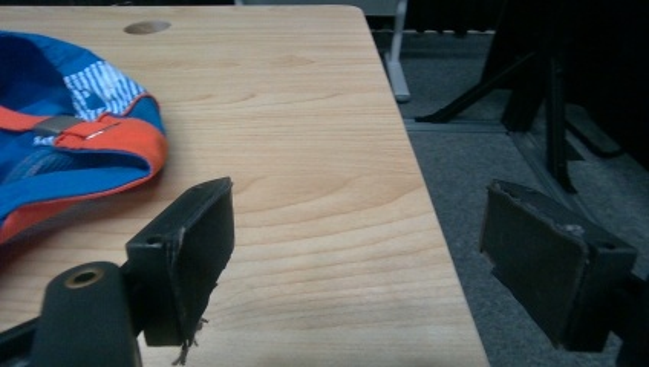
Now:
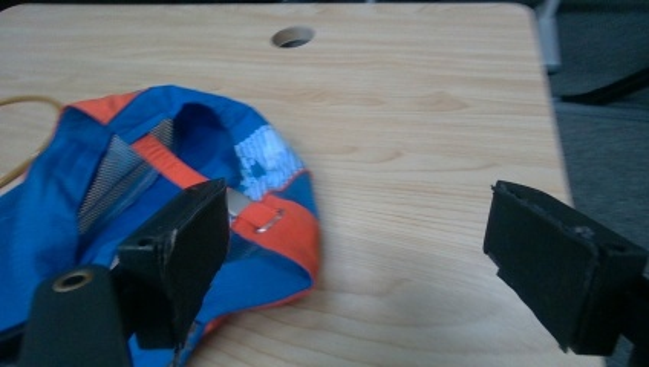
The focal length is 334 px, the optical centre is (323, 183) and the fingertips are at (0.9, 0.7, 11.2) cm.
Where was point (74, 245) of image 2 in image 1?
out of view
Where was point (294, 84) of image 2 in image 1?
[147, 58]
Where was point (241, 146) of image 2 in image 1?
[72, 78]
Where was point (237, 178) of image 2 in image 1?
[69, 112]
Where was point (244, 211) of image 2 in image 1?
[71, 128]
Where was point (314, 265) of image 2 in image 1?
[158, 163]
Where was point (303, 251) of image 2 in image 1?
[142, 149]
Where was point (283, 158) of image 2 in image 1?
[123, 85]
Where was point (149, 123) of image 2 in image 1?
out of view
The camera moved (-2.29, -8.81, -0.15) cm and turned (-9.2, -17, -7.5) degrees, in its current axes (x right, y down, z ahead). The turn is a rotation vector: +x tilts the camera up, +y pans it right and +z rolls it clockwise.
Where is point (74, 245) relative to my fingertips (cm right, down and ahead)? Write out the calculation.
Same point in image 1: out of view, so can't triangulate
Estimated depth ~ 21.1 cm
Right of the camera ~ -16.0 cm
Down from the camera ~ 4.0 cm
From the fingertips = (right, down, depth) - fingertips = (-16.0, 4.0, 21.1) - (0.9, 0.7, 11.2) = (-16.9, 3.3, 9.9) cm
Would the fingertips close on that exact spot? no
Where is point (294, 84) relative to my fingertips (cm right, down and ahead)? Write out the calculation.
Same point in image 1: (147, 58)
Lens distortion: small
Without the rotation = (147, 58) rotated by (9.2, 17, 7.5) degrees = (271, -7)
Shift in y = -7 - 84 = -91 px
Pixels from centre = -7 - 183 = -190 px
Depth = (focal length * move down - pixels from centre * move ahead) / shift = (334 * (-8.81) - (-190) * (-0.15)) / (-91) = (-2942.54 - 28.5) / (-91) = -2971.04 / (-91) = 32.6 cm
Right of the camera = (x - centre x) * depth / focal length = (294 - 323) * 32.6 / 334 = -2.8 cm
Down from the camera = (y - centre y) * depth / focal length = (84 - 183) * 32.6 / 334 = -9.7 cm
From the fingertips = (right, down, depth) - fingertips = (-2.8, -9.7, 32.6) - (0.9, 0.7, 11.2) = (-3.7, -10.4, 21.4) cm
Would the fingertips close on that exact spot? no
